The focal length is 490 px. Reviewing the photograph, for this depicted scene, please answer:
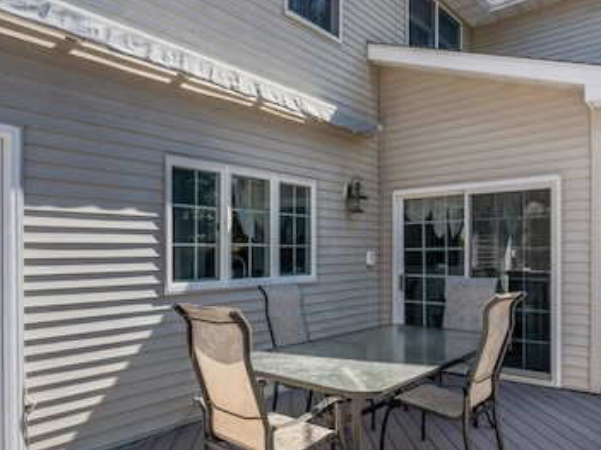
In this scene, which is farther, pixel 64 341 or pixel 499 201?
pixel 499 201

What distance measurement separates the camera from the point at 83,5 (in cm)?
351

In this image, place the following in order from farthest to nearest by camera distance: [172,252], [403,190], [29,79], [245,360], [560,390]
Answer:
[403,190]
[560,390]
[172,252]
[29,79]
[245,360]

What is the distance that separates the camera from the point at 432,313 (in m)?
5.95

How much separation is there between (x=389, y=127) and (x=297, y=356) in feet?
13.1

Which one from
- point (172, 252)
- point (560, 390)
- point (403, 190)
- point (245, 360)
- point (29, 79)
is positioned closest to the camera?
point (245, 360)

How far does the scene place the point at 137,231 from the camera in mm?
3781

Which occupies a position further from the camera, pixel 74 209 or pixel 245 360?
pixel 74 209

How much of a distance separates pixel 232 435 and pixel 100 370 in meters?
1.49

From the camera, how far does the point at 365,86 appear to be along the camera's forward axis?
20.8 ft

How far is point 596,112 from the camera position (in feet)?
15.9

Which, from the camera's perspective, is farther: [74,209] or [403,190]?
[403,190]

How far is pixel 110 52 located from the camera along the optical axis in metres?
3.36

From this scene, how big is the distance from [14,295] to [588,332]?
198 inches

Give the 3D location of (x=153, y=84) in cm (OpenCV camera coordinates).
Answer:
(-118, -110, 395)

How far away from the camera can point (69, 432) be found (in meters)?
3.25

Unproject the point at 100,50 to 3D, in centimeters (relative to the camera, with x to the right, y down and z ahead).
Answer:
(-137, -118, 338)

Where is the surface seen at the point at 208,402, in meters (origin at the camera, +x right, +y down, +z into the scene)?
(-0.50, 0.95, 2.54)

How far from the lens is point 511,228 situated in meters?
5.40

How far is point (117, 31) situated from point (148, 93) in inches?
23.0

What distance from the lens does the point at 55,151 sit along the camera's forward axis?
10.9 ft

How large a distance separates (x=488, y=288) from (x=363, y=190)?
2168 millimetres

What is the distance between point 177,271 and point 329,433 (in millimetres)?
2024
